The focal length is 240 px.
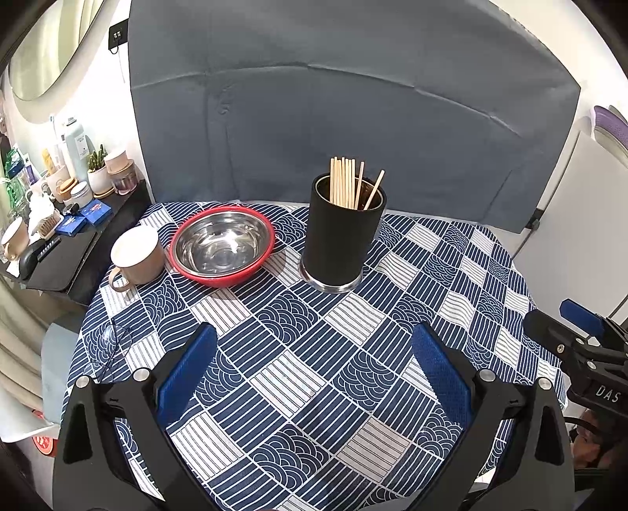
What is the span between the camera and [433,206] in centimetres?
57.1

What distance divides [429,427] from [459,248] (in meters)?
0.433

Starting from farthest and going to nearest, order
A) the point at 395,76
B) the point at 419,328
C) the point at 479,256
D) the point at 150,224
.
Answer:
the point at 479,256 > the point at 150,224 > the point at 395,76 > the point at 419,328

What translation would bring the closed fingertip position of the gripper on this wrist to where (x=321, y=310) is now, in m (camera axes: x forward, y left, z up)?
(0.243, -0.014, -0.050)

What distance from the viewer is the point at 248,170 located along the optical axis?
1.612ft

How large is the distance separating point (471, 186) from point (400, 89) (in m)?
0.325

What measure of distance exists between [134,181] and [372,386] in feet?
2.094

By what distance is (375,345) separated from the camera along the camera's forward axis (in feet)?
1.113

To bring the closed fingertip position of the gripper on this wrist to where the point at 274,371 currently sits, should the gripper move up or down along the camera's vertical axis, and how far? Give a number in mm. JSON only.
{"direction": "down", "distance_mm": 120}

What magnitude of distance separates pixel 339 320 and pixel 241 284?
0.566ft

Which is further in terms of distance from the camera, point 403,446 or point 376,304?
point 376,304

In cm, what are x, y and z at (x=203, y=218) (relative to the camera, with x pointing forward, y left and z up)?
(41.8, 20.4, 7.0)

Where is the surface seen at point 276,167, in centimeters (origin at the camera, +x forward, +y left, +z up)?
(49.0, 7.7, 19.0)

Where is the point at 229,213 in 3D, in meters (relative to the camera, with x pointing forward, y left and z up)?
(0.435, 0.157, 0.081)

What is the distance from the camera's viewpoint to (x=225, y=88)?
354 millimetres

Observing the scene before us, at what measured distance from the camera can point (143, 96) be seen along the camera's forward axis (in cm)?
32.9

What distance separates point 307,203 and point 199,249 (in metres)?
0.274

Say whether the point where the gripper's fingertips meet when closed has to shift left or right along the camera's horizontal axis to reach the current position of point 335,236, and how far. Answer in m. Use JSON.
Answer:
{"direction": "right", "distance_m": 0.031}

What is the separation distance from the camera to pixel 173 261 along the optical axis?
0.334 metres

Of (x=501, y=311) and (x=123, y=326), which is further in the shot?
(x=501, y=311)

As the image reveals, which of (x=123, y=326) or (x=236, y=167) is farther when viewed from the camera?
(x=236, y=167)

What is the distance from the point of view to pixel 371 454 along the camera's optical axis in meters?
0.224

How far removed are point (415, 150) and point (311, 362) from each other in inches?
18.26

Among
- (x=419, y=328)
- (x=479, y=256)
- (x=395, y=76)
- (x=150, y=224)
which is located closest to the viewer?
(x=419, y=328)

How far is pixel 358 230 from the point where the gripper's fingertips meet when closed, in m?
0.209

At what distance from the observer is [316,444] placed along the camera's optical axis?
0.232 meters

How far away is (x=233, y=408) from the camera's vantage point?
25.2 cm
